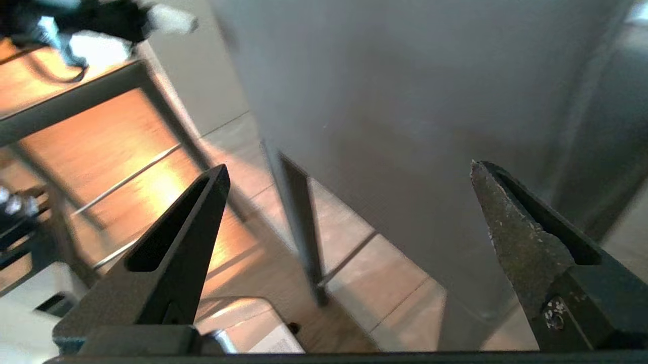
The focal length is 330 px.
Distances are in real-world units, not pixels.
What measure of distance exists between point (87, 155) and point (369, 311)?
1572 mm

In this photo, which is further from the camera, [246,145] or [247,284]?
[246,145]

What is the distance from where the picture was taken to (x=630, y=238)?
77.7 cm

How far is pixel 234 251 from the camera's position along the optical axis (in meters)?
0.953

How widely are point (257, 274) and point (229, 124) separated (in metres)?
0.773

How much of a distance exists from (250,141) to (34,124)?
27.69 inches

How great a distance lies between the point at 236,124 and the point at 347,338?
1.000m

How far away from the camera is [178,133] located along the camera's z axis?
30.70 inches

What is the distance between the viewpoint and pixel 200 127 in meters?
1.410

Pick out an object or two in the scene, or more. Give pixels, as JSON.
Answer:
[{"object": "backrest", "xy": [405, 101]}]

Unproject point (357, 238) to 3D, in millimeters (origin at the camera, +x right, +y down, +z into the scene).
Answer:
(86, 148, 912)

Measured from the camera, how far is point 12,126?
62.6 centimetres

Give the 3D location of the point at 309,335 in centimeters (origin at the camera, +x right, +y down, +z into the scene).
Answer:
(-4.1, 34.8, 75.3)

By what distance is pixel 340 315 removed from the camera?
776 mm

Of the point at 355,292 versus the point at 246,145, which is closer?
the point at 355,292

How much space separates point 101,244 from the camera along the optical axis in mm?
1141

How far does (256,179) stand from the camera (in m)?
1.140
